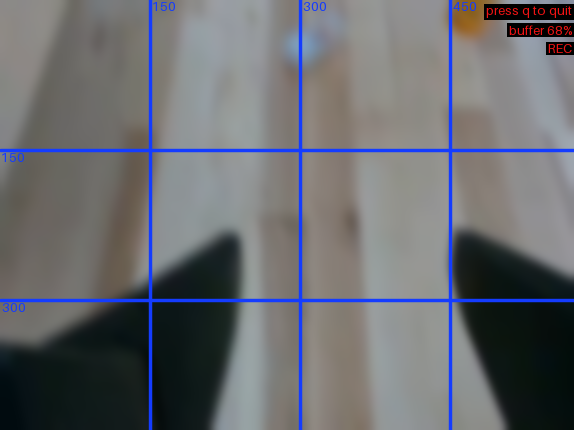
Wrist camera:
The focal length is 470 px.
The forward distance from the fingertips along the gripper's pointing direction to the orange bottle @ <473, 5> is 39.4 cm.
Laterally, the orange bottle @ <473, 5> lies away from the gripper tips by 15.6 cm right.
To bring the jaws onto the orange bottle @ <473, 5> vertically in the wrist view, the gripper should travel 5.3 cm up.
